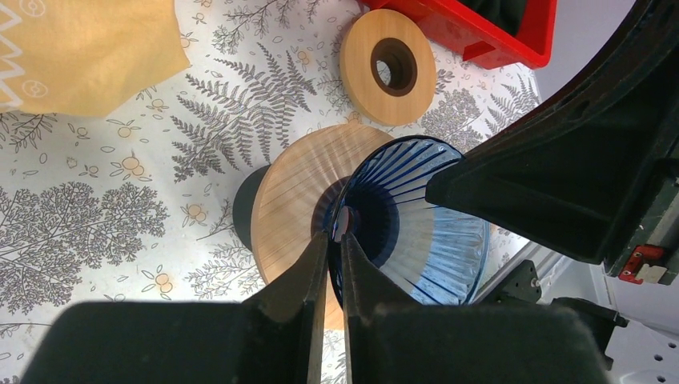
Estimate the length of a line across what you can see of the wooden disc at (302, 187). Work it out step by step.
True span: about 9.0 cm
Endpoints: (253, 251), (353, 124)
Span in the image = sqrt((353 - 253)^2 + (251 - 124)^2) = 162 px
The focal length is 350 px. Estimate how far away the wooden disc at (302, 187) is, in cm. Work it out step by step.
Distance = focal length * true span / span in the image = 350 * 9.0 / 162 = 19.4 cm
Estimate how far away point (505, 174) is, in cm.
15.4
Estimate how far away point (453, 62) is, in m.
0.438
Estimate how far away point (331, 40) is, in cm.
35.1
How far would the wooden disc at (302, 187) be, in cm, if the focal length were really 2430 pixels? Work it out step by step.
Distance = focal length * true span / span in the image = 2430 * 9.0 / 162 = 135.0 cm
